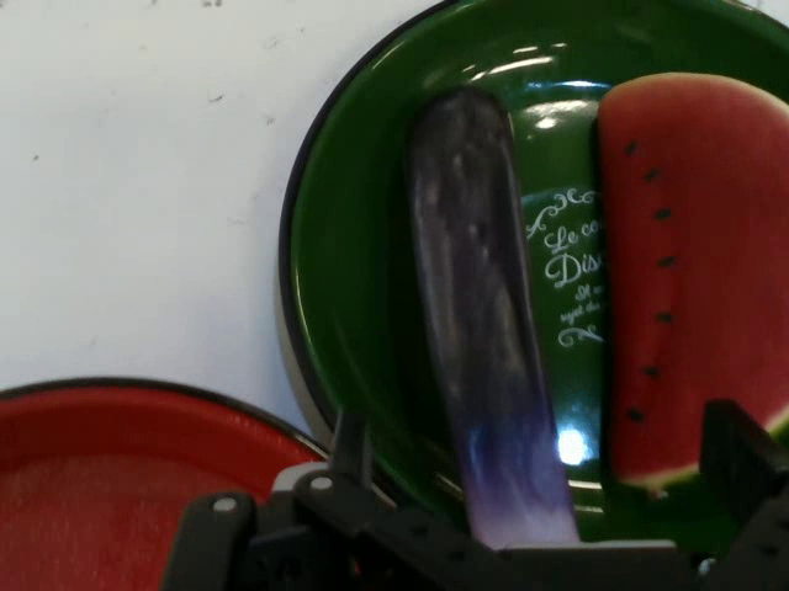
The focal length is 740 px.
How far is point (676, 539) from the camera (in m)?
0.23
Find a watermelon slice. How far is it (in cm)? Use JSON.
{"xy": [698, 270], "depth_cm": 24.7}
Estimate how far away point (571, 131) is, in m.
0.30
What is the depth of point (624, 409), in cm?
25.1
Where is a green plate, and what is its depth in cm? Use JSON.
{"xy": [358, 307], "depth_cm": 26.9}
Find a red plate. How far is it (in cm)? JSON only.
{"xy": [111, 482], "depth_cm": 24.8}
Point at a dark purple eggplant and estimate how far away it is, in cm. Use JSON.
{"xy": [476, 307], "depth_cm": 22.3}
